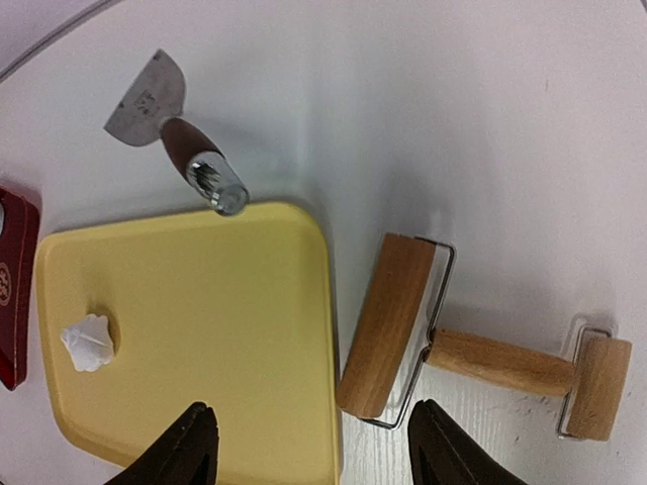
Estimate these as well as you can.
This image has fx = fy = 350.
Assuming grippers parked at each side edge of the image and the closer one picks things up, will the right gripper pick up the yellow board near column 214, row 302? no
Which half of the photo could you skip when looking for the roller near column 591, row 383, left or right? left
Imagine arms parked at each side of the frame. Which arm, left or right, would need to stretch more to reach the yellow board near column 214, row 302? right
Suppose the picture is rotated 180 degrees. Which side of the gripper would the roller near column 591, row 383 then be on, right or left? left
